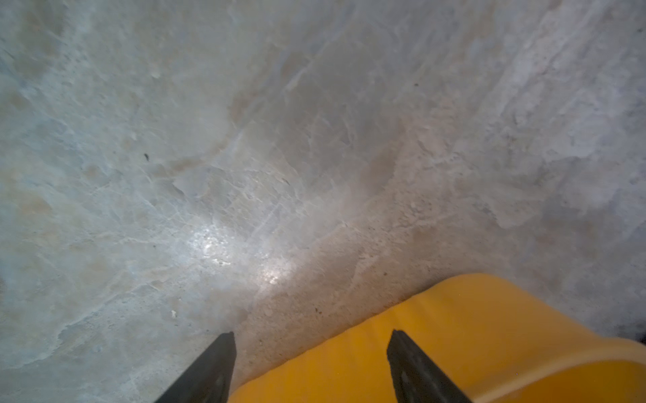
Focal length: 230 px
camera range to pixel (x=477, y=158) (cm): 12.0
proximity winner pixel (x=199, y=353) vs pixel (x=319, y=94): pixel (x=319, y=94)
pixel (x=447, y=275) ↔ pixel (x=319, y=94) distance (cm): 12.8
pixel (x=192, y=188) distance to camera (cm): 11.5
pixel (x=550, y=137) camera range (cm): 12.0
distance from camera to pixel (x=447, y=275) (cm): 14.4
viewer distance to pixel (x=457, y=178) (cm): 12.4
measured distance pixel (x=457, y=178) to pixel (x=477, y=158) (cm): 1.4
